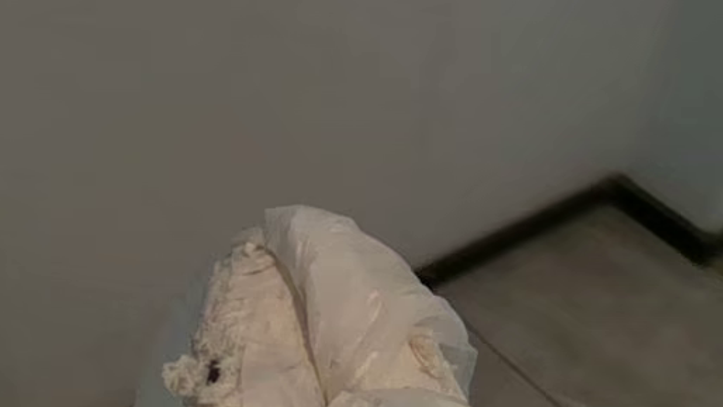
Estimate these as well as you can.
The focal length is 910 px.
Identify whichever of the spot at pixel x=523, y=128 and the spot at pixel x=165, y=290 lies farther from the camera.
spot at pixel x=523, y=128
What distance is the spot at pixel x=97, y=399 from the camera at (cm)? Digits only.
98.7
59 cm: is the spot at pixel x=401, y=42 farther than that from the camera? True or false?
True
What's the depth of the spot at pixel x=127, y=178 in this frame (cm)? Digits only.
85.6
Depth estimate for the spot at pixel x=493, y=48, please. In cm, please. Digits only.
110.6
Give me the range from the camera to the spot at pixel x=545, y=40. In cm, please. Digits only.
116.4
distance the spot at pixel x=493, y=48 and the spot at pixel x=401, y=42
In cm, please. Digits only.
14.8
